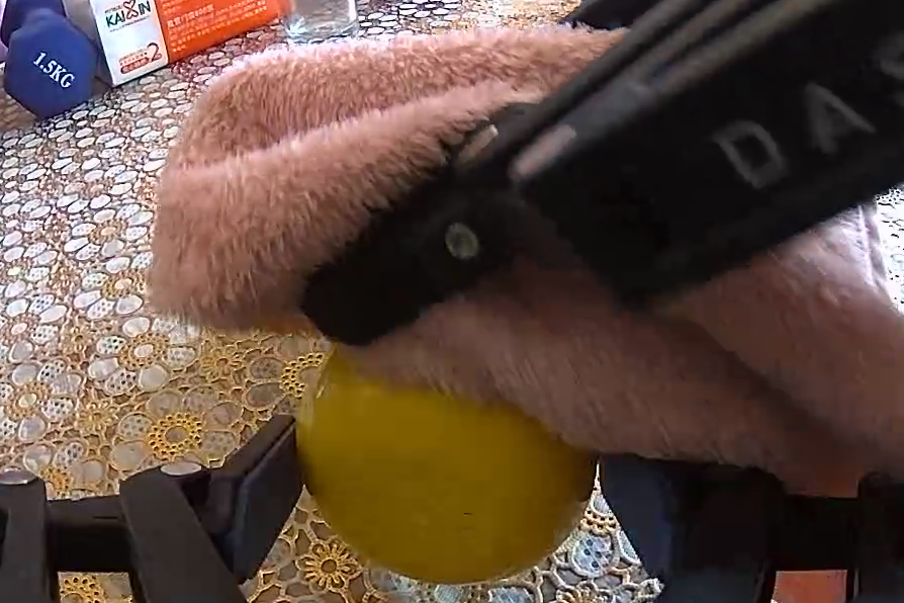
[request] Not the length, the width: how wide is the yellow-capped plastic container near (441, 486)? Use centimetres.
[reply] 5.0 centimetres.
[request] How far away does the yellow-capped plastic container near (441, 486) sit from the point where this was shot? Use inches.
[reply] 4.6 inches.
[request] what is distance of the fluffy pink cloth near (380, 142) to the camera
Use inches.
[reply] 4.0 inches.
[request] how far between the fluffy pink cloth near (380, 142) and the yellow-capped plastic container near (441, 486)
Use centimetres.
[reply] 5.4 centimetres.
